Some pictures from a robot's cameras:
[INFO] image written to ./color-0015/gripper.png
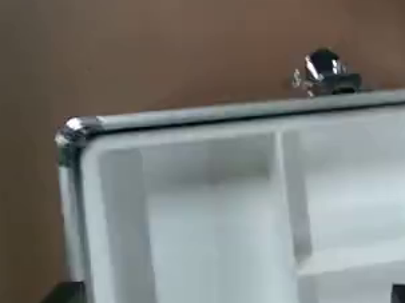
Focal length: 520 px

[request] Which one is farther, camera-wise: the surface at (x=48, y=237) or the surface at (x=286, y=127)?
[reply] The surface at (x=48, y=237).
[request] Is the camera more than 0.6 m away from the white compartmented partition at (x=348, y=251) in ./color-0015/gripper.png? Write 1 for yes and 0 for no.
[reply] 0
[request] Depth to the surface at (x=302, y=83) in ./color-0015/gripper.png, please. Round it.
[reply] Approx. 0.26 m.
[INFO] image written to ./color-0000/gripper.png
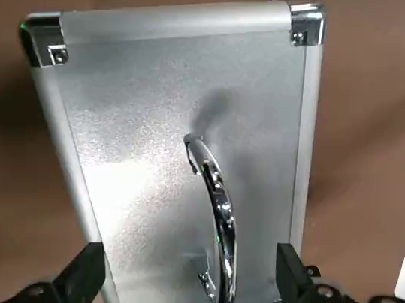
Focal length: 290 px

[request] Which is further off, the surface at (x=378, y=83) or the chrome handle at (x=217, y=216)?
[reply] The surface at (x=378, y=83).
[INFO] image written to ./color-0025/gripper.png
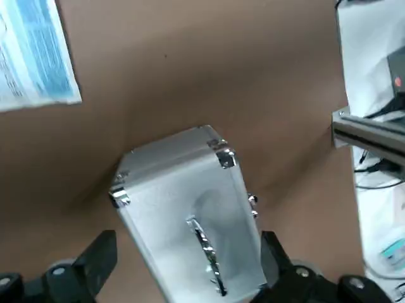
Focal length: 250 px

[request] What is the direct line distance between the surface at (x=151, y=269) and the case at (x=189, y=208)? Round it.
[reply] Approx. 0.10 m.
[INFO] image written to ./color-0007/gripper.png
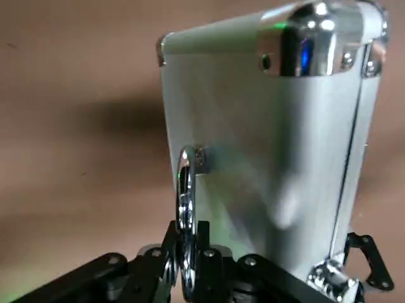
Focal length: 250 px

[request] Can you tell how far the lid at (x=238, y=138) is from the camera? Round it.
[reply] Approx. 0.11 m.
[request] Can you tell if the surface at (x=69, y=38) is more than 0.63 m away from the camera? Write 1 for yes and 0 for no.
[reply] 0
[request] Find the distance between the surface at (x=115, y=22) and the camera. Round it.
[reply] Approx. 0.32 m.
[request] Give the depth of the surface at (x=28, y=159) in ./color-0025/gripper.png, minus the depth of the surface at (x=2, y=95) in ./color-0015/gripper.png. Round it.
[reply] 0.06 m.
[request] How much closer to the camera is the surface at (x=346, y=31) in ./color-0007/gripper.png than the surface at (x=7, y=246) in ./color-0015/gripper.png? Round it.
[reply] 0.27 m.
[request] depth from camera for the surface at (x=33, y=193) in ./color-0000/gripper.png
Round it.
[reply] Approx. 0.34 m.
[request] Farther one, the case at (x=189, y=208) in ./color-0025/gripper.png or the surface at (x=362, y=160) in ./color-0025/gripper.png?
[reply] The surface at (x=362, y=160) in ./color-0025/gripper.png.
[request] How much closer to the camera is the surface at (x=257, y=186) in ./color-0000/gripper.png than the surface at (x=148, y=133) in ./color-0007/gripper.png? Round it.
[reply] 0.19 m.
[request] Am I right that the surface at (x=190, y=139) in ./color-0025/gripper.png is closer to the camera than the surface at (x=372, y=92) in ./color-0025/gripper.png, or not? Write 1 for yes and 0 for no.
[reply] 1
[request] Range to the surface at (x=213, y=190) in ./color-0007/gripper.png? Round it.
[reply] Approx. 0.15 m.
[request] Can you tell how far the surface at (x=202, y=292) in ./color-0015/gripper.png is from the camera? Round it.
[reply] Approx. 0.27 m.
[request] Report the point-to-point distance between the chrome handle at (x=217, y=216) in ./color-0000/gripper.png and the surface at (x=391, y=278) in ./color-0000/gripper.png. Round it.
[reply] Approx. 0.53 m.
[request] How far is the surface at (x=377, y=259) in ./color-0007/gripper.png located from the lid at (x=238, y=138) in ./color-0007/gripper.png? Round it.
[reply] Approx. 0.27 m.
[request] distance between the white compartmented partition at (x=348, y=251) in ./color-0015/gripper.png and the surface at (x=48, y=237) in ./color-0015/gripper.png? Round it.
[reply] Approx. 0.19 m.
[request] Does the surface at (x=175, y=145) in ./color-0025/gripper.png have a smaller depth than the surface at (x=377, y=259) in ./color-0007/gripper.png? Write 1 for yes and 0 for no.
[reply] 0
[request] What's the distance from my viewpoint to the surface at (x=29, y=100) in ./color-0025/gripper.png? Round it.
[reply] Approx. 0.36 m.
